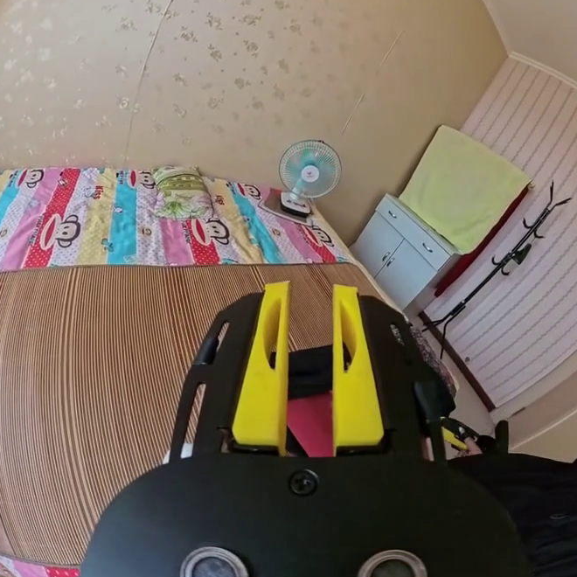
Prompt: For this photo, is the spot at 120,282 or the cartoon-print sheet @ 110,221 closer to the camera? Format: JSON
Response: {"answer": "spot at 120,282"}

Prompt: Find the small fan. Give the pixel, then the depth in cm. Format: JSON
Response: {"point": [309, 170], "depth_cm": 115.5}

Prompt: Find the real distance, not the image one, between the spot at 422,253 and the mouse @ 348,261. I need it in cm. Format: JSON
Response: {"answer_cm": null}

Prompt: Where in the image can you see a white cabinet? Format: JSON
Response: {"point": [399, 252]}

